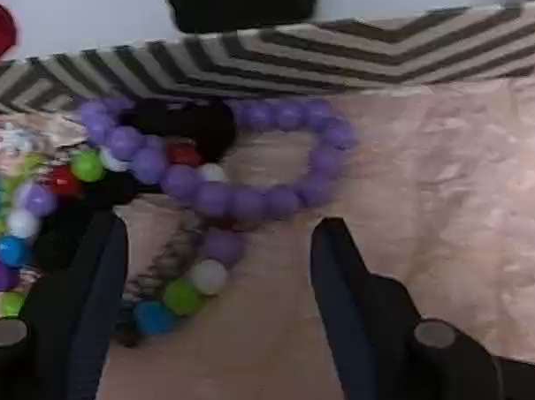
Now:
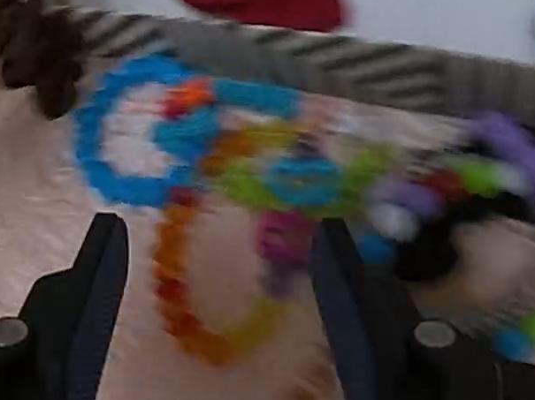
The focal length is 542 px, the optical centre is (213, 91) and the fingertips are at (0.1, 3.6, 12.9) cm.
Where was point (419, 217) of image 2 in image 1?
[40, 216]
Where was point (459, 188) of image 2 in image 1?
[72, 179]
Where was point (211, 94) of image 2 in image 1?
out of view
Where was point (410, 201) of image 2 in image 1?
[36, 202]
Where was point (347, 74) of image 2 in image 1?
out of view
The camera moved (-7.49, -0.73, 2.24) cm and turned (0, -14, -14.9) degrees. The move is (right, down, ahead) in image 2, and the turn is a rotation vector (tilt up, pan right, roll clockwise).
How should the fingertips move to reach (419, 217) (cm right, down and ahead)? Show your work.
Match in image 1: (40, 216)
Lens distortion: too large to triangulate
Estimated depth ≈ 13.4 cm
Right of the camera ≈ 5.5 cm
Down from the camera ≈ 3.4 cm
Offset = (right, down, depth) - fingertips = (5.5, 3.4, 13.4) - (0.1, 3.6, 12.9) = (5.4, -0.2, 0.5) cm
If I closed now, would that point be between the fingertips? no
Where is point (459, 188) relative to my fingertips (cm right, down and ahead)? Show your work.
Match in image 1: (72, 179)
Lens distortion: too large to triangulate
Estimated depth ≈ 13.3 cm
Right of the camera ≈ 6.6 cm
Down from the camera ≈ 2.6 cm
Offset = (right, down, depth) - fingertips = (6.6, 2.6, 13.3) - (0.1, 3.6, 12.9) = (6.5, -1.0, 0.4) cm
If I closed now, would that point be between the fingertips? no
